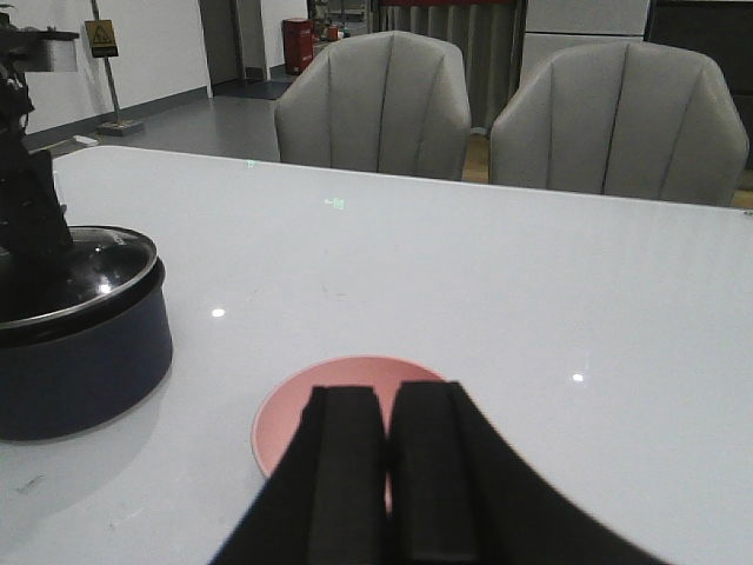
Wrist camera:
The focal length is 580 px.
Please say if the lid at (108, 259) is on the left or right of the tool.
left
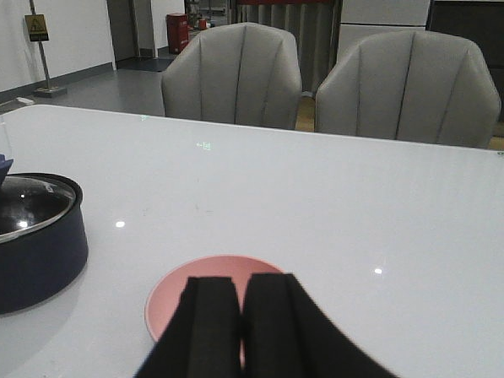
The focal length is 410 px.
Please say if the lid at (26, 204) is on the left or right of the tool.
left
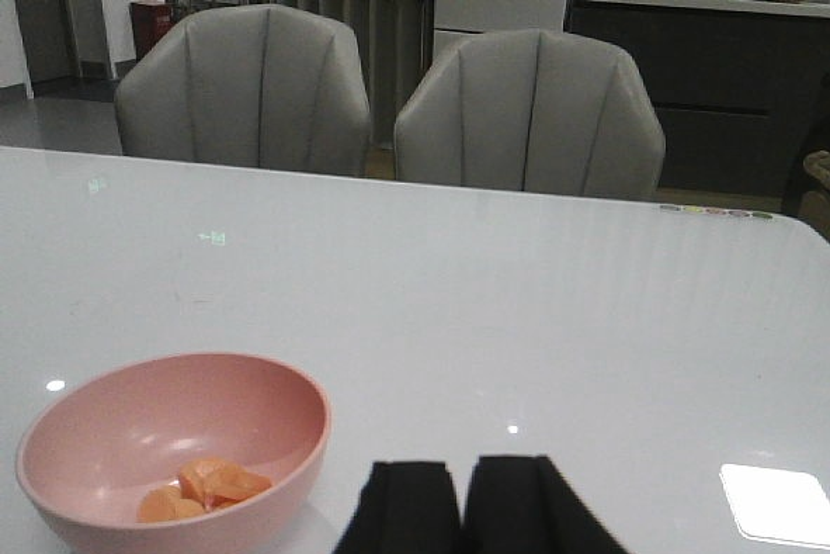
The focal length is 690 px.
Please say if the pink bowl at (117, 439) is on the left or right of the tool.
left
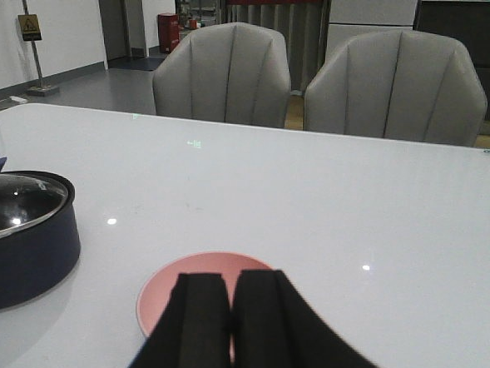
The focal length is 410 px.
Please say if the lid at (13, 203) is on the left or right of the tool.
left
